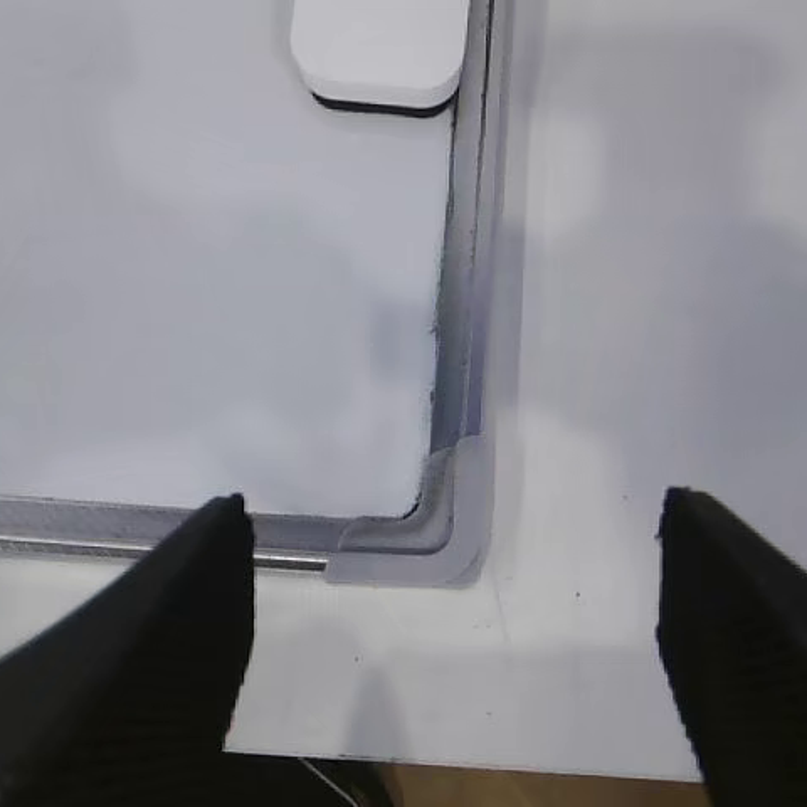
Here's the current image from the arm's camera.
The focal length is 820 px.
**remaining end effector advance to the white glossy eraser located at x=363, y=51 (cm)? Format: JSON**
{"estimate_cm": 21.3}

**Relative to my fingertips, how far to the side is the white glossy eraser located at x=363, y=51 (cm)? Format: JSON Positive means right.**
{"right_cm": -2.8}

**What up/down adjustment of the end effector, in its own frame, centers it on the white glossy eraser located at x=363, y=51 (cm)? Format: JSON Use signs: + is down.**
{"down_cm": -5.6}

